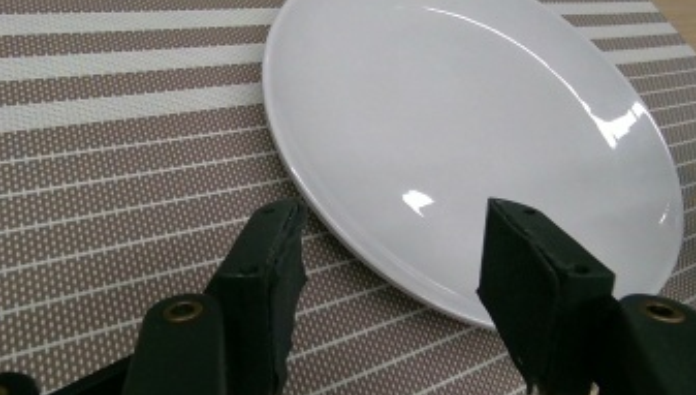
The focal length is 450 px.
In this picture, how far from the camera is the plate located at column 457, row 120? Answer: 21.4 cm.
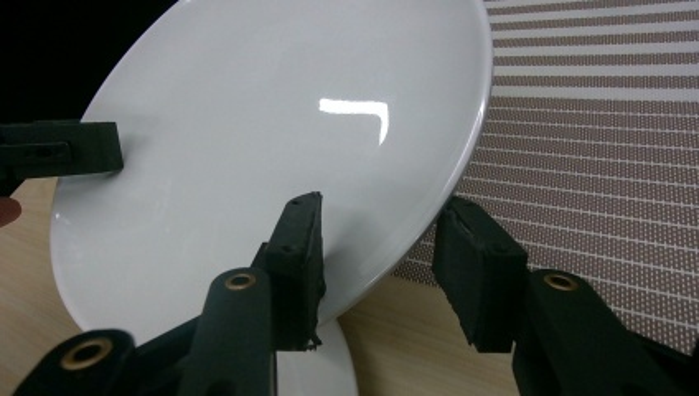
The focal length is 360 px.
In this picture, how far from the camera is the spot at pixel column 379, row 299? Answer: 20.7 cm.
